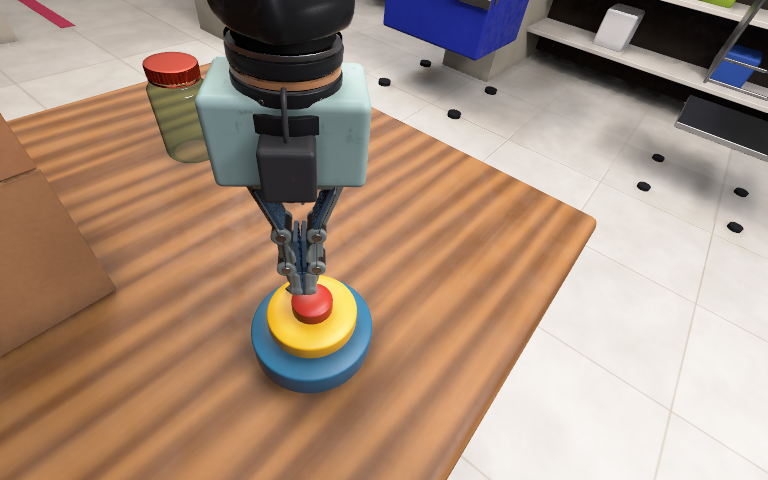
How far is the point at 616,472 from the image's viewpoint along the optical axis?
1.191 metres

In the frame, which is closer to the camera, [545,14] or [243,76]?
[243,76]

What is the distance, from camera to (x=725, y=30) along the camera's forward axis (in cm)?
275.2

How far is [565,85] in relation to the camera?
10.480 feet

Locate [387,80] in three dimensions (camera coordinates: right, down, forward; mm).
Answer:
(25, -1159, 2838)

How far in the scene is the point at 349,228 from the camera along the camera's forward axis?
587 mm

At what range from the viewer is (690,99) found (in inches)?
87.30

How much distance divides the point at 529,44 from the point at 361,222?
138.22 inches

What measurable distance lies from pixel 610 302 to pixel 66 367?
180.0 centimetres

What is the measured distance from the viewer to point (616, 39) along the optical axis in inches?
115.13

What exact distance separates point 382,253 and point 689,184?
102.69 inches

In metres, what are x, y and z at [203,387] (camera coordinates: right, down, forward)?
(-0.187, 0.153, 0.404)

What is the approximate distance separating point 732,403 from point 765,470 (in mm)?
214

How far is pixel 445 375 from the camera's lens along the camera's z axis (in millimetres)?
442

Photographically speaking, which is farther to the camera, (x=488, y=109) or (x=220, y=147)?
(x=488, y=109)

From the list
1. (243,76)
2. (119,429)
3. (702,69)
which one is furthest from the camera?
(702,69)

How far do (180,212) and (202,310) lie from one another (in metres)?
0.183

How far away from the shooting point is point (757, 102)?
8.418ft

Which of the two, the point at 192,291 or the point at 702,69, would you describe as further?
the point at 702,69

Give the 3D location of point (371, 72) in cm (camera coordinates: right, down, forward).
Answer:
(-9.5, -127.0, 296.0)

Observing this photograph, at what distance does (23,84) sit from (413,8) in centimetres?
237.4

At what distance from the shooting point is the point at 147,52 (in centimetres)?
278.2

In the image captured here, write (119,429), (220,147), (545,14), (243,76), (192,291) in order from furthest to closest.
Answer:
(545,14), (192,291), (119,429), (220,147), (243,76)
